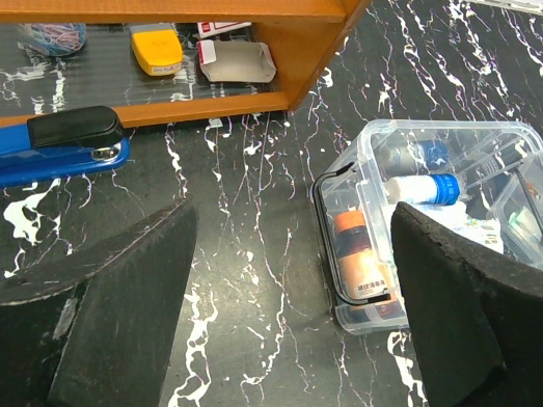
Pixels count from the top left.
Q: Which direction, right or left in the image, do you nudge the blue stapler to move it farther from the medicine kit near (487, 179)?
A: Left.
Q: In image coordinates where x increases rightward, what sign, negative or positive, does the horizontal displacement from the medicine kit to the blue stapler have?
A: Negative.
